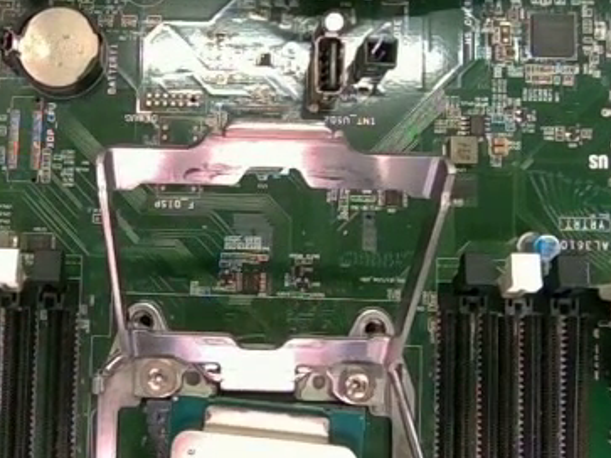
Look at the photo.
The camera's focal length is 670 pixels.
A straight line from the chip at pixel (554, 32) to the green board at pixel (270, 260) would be 91 mm long.
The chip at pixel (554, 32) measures 12 mm across.
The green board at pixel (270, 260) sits 163 mm from the camera.
